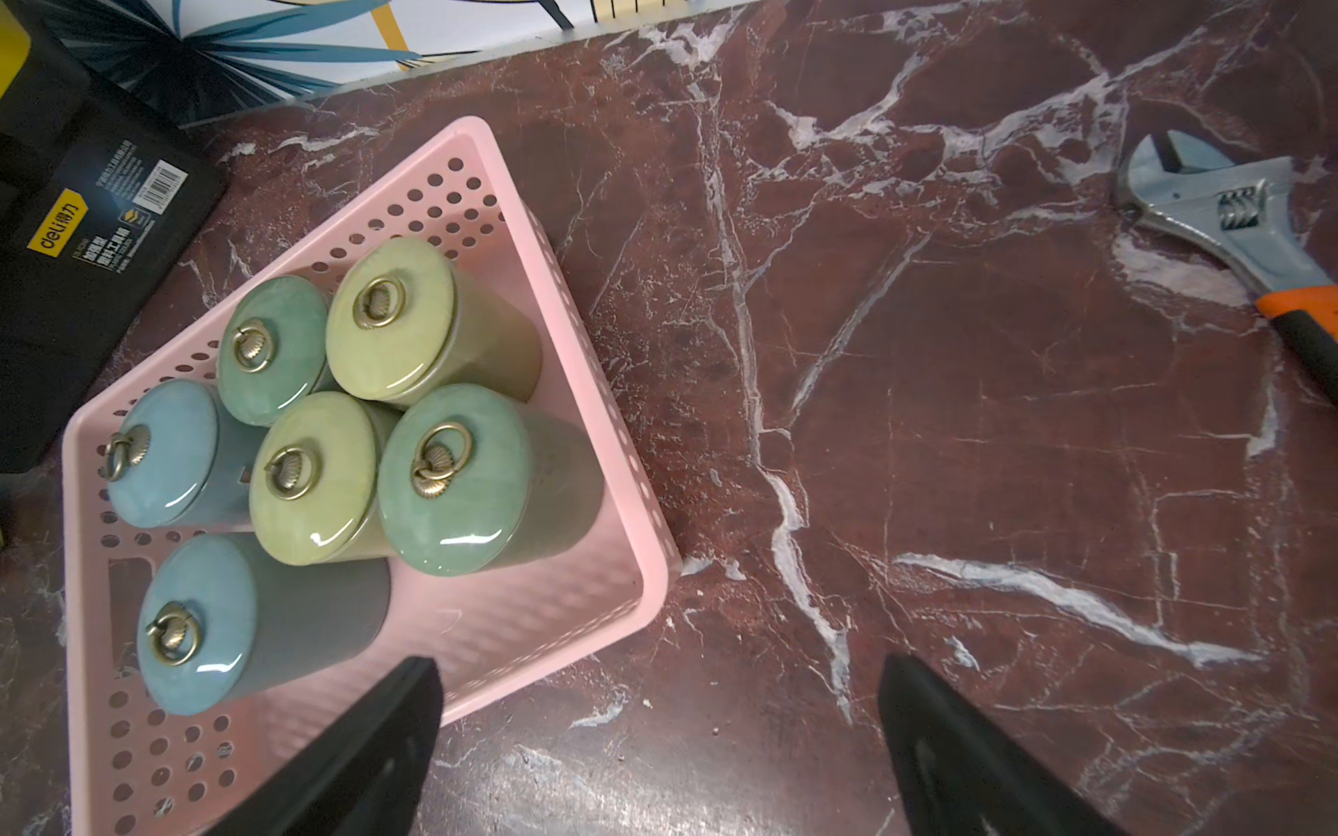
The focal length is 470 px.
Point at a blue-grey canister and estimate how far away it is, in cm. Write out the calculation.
Position in the image: (244, 619)
Edge pixels: (233, 533), (286, 681)
Size in the image = √((286 − 233)² + (681 − 533)²) = 157 px
True size ≈ 8.0 cm
Depth = focal length × true size / size in the image = 470 × 8.0 / 157 = 23.9 cm
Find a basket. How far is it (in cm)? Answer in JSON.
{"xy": [160, 773], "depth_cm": 27.4}
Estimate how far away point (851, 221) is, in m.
0.265
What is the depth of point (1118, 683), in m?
0.196
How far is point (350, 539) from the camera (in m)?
0.217
